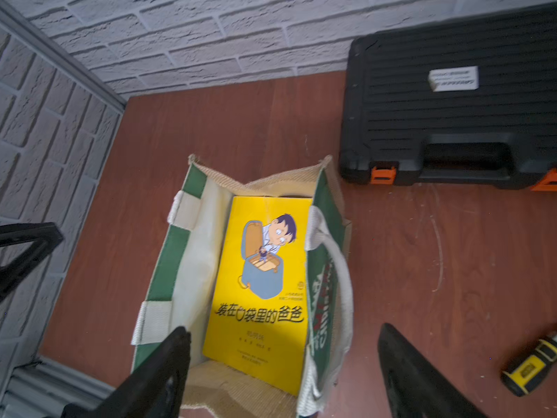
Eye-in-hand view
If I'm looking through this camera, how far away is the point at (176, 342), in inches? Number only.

3

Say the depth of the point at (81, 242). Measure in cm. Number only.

65

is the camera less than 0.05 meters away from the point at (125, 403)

No.

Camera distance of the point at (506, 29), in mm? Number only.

362

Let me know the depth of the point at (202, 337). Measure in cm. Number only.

31

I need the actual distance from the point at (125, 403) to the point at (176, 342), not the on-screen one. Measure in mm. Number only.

25

